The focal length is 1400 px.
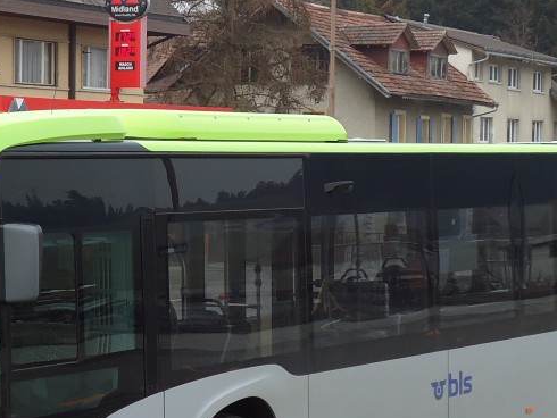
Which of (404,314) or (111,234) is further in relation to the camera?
(404,314)

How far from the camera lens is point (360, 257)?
1047 cm

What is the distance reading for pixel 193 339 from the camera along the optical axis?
8.79 metres

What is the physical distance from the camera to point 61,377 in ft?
25.5

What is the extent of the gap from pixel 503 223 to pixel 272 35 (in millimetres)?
28590

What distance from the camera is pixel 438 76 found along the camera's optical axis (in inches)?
2337

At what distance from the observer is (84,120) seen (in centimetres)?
829

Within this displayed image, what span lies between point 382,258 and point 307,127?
3.93 feet

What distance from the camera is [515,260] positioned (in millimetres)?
12483

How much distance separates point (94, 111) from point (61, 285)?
1.25 m

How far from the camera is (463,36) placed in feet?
217

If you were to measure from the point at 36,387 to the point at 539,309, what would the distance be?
6.37 meters

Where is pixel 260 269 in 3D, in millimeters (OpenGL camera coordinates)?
(-120, -411, -9470)

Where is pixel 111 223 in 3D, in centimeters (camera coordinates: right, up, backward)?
(-99, -8, -827)

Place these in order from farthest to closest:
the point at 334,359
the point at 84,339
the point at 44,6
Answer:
the point at 44,6, the point at 334,359, the point at 84,339

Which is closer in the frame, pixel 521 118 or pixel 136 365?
pixel 136 365

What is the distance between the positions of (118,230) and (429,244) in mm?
3688

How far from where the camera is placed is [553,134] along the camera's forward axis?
2925 inches

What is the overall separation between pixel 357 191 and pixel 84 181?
293 centimetres

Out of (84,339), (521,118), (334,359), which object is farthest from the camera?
(521,118)

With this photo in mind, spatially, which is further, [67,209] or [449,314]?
[449,314]

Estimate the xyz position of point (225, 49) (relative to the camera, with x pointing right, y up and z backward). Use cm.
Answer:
(-151, 454, -4004)

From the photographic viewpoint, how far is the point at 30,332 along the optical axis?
298 inches
